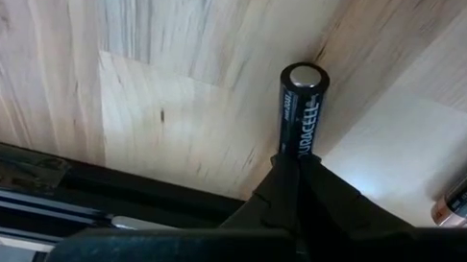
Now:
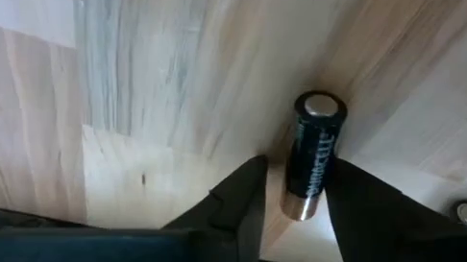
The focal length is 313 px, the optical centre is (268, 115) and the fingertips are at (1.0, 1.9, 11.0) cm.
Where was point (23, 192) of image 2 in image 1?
[42, 130]
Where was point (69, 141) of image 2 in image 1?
[86, 70]
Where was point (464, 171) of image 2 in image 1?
out of view
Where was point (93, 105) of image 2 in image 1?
[110, 24]
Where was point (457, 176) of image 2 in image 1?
out of view
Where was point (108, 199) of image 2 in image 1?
[125, 138]
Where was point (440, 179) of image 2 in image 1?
out of view
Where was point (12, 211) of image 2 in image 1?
[32, 150]
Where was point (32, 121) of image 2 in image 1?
[47, 46]
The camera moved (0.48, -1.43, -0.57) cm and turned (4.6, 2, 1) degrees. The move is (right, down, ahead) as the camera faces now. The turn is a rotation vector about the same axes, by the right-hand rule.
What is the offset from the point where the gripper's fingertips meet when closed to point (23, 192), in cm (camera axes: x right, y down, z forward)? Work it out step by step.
Match in image 1: (42, 130)
Lens distortion: small
Without the rotation = (42, 130) rotated by (-4.6, -2, -1) degrees = (24, 160)
Parallax in y = 160 - 192 = -32 px
Pixels from centre = 160 - 115 = 45 px
Depth = (focal length * move down - pixels from centre * move ahead) / parallax = (313 * (-1.43) - 45 * (-0.57)) / (-32) = (-447.59 - (-25.65)) / (-32) = -421.94 / (-32) = 13.2 cm
Right of the camera: about -10.5 cm
Down from the camera: about 3.3 cm
Offset = (right, down, depth) - fingertips = (-10.5, 3.3, 13.2) - (1.0, 1.9, 11.0) = (-11.5, 1.4, 2.2) cm
If I closed now, would that point be between the fingertips? no
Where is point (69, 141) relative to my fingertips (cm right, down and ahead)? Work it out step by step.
Match in image 1: (86, 70)
Lens distortion: small
Without the rotation = (86, 70) rotated by (-4.6, -2, -1) degrees = (72, 98)
Parallax in y = 98 - 141 = -43 px
Pixels from centre = 98 - 115 = -17 px
Depth = (focal length * move down - pixels from centre * move ahead) / parallax = (313 * (-1.43) - (-17) * (-0.57)) / (-43) = (-447.59 - 9.69) / (-43) = -457.28 / (-43) = 10.6 cm
Right of the camera = (x - centre x) * depth / focal length = (69 - 268) * 10.6 / 313 = -6.7 cm
Down from the camera = (y - centre y) * depth / focal length = (141 - 115) * 10.6 / 313 = 0.9 cm
Offset = (right, down, depth) - fingertips = (-6.7, 0.9, 10.6) - (1.0, 1.9, 11.0) = (-7.7, -1.0, -0.4) cm
If I closed now, would that point be between the fingertips? no
